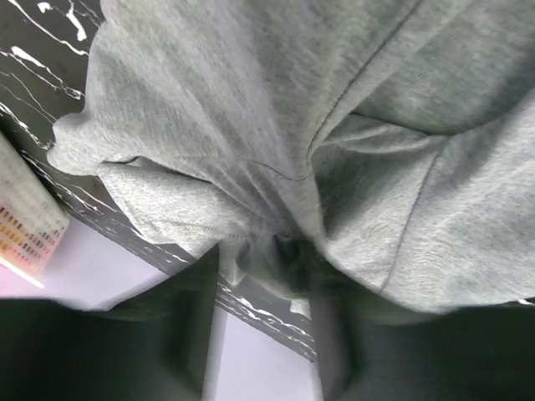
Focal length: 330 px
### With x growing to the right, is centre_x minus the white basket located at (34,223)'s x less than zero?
No

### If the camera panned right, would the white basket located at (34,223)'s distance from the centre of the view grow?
Yes

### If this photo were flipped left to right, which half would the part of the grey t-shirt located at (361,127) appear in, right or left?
Left

